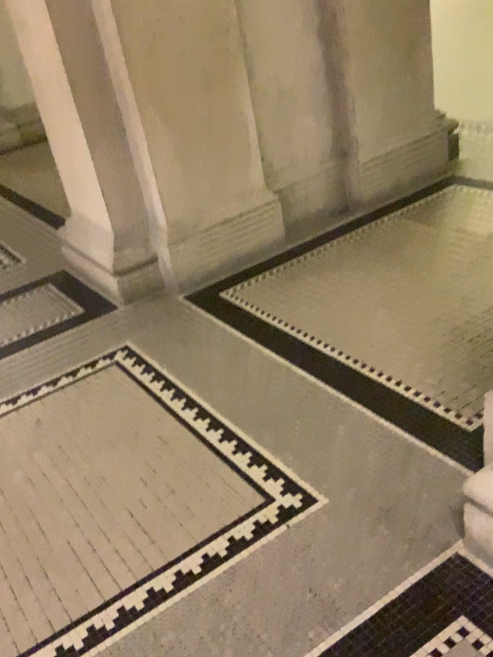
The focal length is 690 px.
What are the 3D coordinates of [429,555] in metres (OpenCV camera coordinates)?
(0.42, 0.53, 1.60)

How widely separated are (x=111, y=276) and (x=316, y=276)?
935 mm

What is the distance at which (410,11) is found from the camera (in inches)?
131

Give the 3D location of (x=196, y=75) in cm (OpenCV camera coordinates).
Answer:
(-21, -103, 285)

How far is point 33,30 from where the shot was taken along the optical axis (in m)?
2.85

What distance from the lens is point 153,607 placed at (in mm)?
1605

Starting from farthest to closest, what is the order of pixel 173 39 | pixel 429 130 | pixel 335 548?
pixel 429 130
pixel 173 39
pixel 335 548

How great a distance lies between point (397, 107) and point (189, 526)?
2497mm

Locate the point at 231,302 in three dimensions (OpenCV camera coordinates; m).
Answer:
(-0.06, -0.11, 2.97)

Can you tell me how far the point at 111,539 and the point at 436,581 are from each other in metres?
0.84

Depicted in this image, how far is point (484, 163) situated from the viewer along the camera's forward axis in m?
3.98

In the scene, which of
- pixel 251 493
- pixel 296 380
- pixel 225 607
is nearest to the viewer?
pixel 225 607

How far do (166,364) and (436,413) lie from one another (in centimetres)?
103

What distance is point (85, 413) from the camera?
2.41m

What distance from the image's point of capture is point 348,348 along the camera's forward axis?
2.47 metres

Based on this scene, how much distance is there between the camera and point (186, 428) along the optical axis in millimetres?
2209

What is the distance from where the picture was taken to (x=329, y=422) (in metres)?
2.11

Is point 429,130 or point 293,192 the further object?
point 429,130

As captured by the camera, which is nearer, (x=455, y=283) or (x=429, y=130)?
(x=455, y=283)

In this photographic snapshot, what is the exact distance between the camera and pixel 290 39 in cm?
315

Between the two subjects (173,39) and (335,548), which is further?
(173,39)

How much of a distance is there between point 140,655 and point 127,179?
2026mm

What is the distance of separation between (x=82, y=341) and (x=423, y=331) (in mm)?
1392
